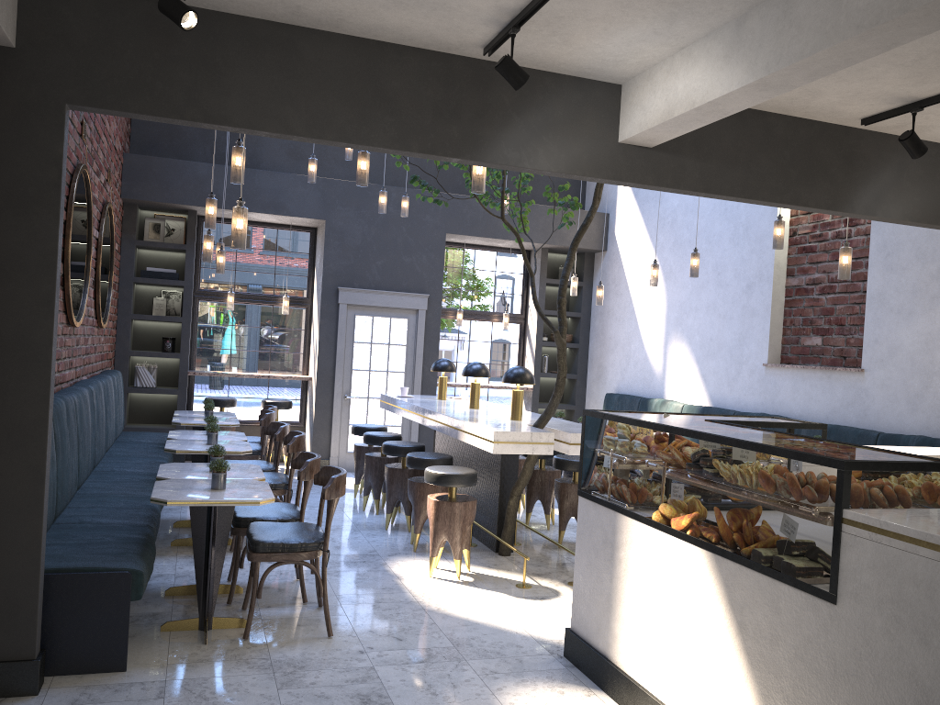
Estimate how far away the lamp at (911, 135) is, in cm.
425.3
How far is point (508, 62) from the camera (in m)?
3.490
